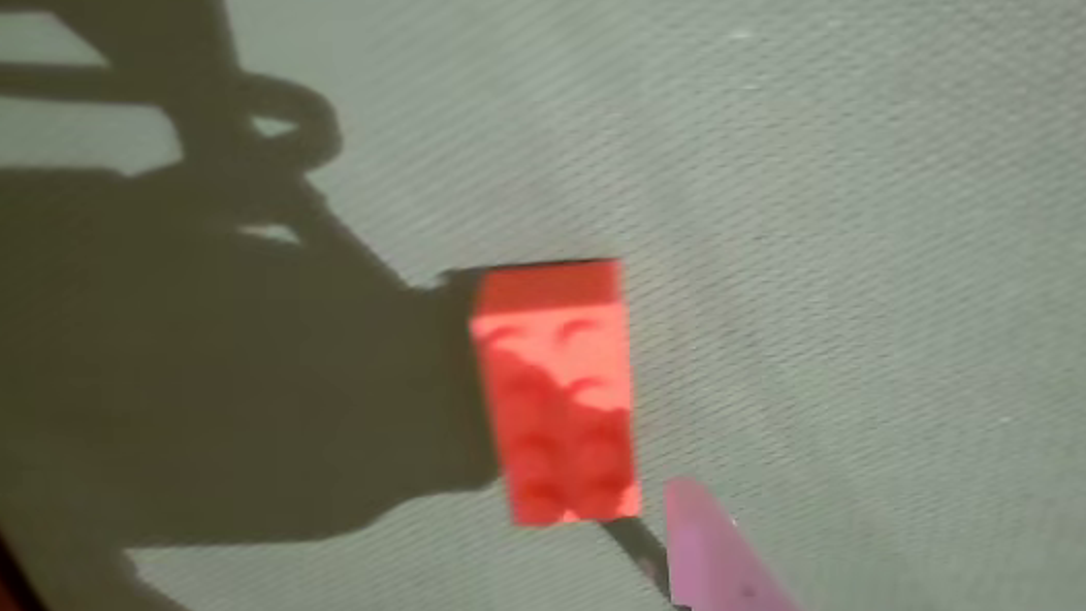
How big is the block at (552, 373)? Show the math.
True size ≈ 3.2 cm
Opposite edges: (543, 264), (565, 521)
Size in the image = √((565 - 543)² + (521 - 264)²) = 258 px
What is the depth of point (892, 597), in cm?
11.1
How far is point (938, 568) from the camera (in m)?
0.108
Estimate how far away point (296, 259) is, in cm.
8.3
